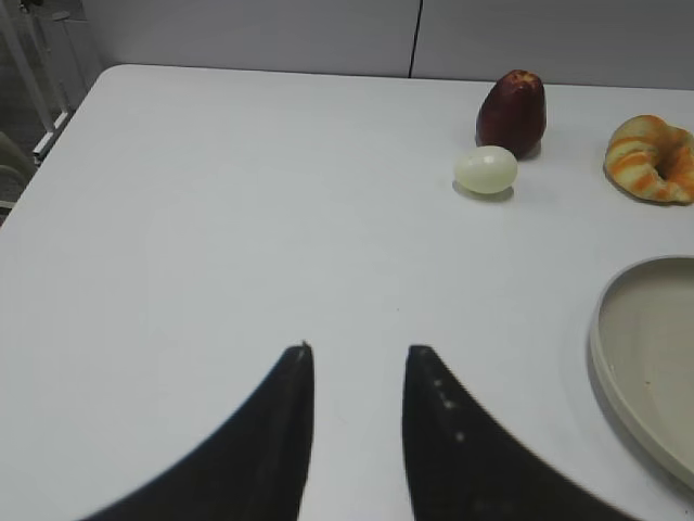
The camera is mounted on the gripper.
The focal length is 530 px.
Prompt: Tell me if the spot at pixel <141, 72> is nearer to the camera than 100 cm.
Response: yes

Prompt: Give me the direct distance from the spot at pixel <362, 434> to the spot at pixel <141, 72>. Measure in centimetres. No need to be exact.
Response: 52 cm

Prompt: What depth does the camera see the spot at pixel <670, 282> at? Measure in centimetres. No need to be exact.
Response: 42 cm

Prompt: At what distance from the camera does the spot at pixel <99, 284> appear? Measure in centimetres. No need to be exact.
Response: 42 cm

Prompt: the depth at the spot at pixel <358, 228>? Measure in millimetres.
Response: 469 mm

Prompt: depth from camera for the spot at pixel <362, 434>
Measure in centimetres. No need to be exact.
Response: 34 cm

